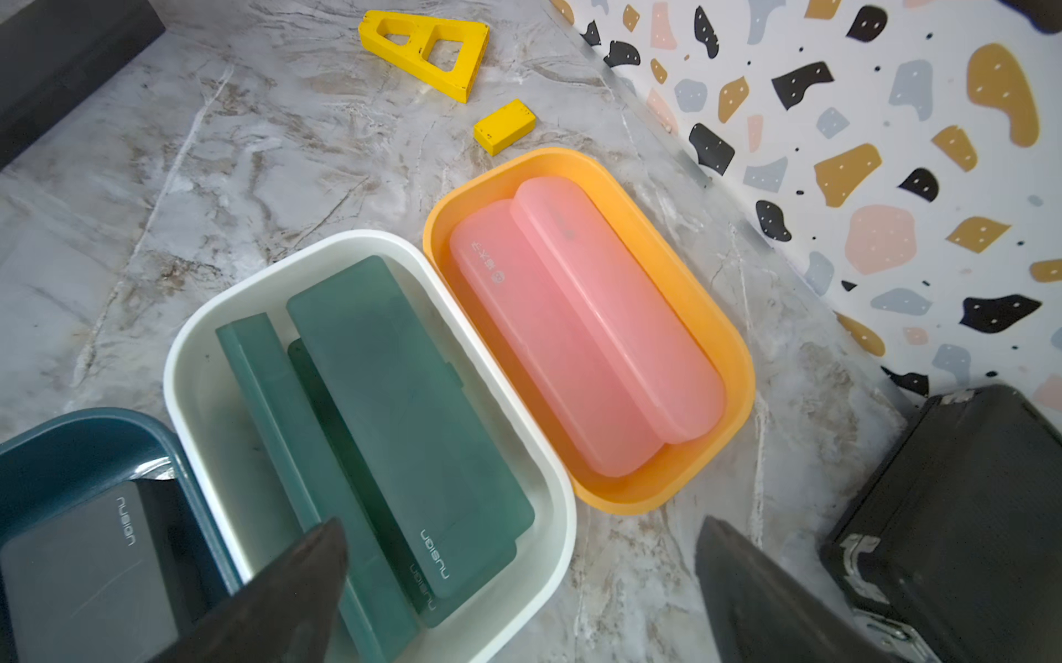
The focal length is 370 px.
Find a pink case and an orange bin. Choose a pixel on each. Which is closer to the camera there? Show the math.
Pink case: pixel (610, 355), depth ~ 25.9 cm
Orange bin: pixel (628, 495), depth ~ 23.4 cm
Comparison: 23.4 < 25.9
Closer to the camera: orange bin
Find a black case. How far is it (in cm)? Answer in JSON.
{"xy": [942, 551], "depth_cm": 24.1}
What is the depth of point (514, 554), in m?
0.23
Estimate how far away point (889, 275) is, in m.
0.34
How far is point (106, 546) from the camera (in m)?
0.21
